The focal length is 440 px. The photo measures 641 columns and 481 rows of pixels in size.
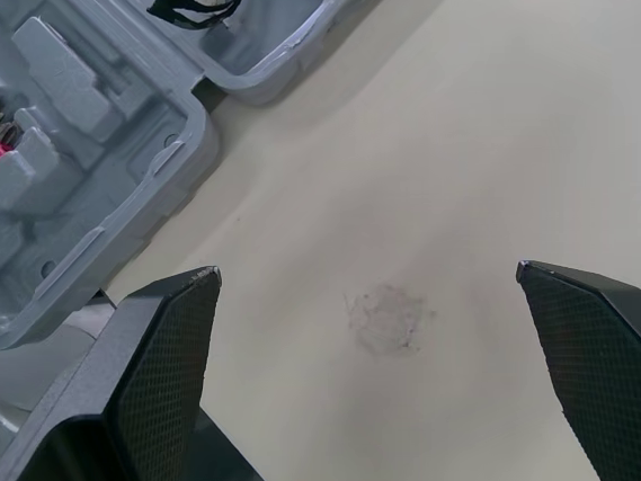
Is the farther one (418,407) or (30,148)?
(30,148)

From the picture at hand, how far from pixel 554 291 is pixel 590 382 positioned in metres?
0.019

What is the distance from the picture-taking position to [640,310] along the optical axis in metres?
0.068

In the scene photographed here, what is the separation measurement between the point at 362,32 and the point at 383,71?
0.018m

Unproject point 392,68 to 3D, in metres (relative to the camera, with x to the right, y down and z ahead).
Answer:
(0.028, -0.068, 0.173)

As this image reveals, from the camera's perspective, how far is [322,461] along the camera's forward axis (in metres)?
0.152

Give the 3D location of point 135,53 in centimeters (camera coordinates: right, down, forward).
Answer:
(-7.3, -7.4, 17.5)

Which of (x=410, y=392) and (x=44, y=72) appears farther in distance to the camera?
(x=44, y=72)

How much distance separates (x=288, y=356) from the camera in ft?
0.527

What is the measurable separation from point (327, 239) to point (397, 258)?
2.7 centimetres

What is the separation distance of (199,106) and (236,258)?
57 millimetres

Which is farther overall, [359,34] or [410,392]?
[359,34]

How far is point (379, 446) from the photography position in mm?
150

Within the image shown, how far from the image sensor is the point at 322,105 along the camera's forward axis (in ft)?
0.571

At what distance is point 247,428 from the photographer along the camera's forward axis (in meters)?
0.157

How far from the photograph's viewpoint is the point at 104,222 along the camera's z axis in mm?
156

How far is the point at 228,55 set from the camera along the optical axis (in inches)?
6.90

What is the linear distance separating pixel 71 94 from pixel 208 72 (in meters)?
0.061

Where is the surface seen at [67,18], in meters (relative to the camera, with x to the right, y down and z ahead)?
(-0.112, -0.098, 0.194)

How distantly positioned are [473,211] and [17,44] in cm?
19.8

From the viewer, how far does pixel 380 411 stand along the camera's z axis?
152 millimetres
